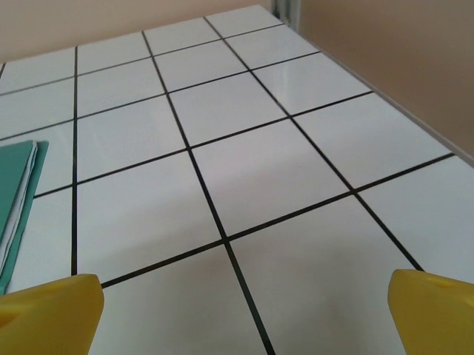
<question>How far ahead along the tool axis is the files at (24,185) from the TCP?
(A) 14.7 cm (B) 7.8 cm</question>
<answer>A</answer>
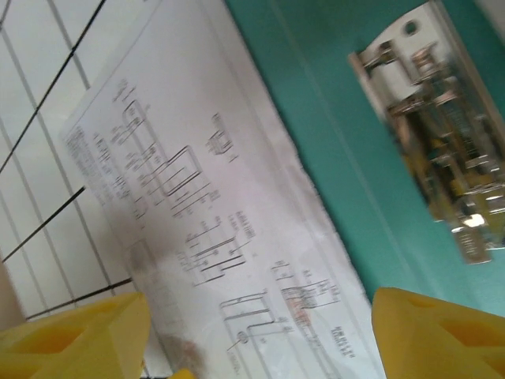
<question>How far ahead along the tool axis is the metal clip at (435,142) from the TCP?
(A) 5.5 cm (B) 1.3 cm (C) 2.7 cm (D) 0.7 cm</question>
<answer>A</answer>
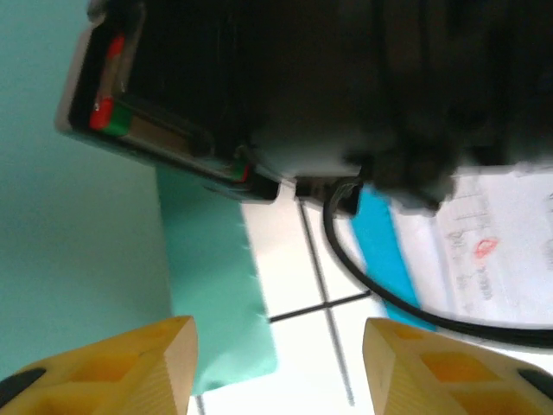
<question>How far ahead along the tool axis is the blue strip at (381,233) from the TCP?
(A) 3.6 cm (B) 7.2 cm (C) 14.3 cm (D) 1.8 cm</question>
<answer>C</answer>
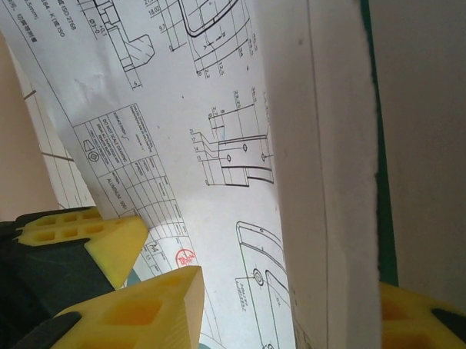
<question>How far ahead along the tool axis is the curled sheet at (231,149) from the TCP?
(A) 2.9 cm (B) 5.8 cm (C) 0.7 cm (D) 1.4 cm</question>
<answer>B</answer>
